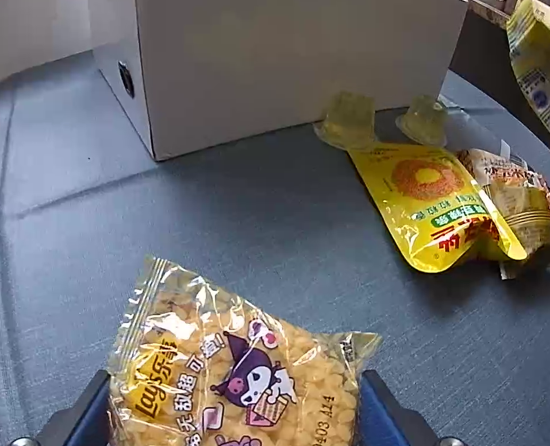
A string stretched from the blue-grey table seen at 188,204 to the yellow pouch seen at 435,204 would measure 14 cm.
The real-world distance between the small wrapped snack seen at 515,193 and the surface at 391,385 is approximately 15 cm.
The distance from the surface at 73,272 to the surface at 264,223 is 10 cm.
Looking at the yellow pouch seen at 435,204 and the surface at 0,248, the camera sits closer to the surface at 0,248.
In camera coordinates, the surface at 512,415 has a depth of 12 cm.
